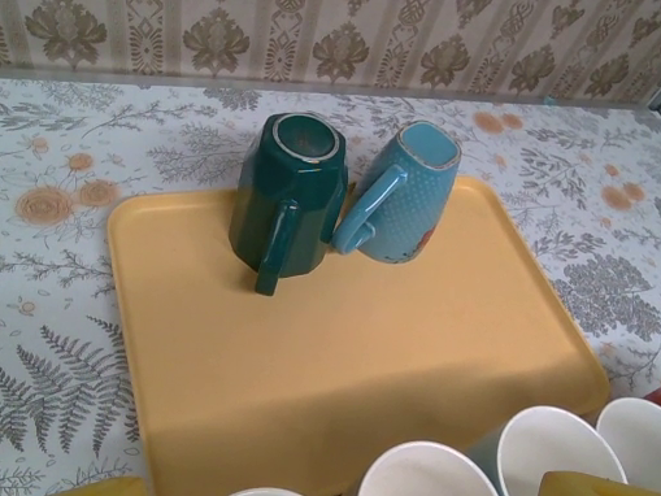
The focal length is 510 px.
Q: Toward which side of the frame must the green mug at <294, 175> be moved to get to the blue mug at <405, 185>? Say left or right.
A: right
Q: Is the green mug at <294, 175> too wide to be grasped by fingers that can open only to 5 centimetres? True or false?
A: True.
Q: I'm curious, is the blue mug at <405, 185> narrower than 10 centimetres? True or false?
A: True.
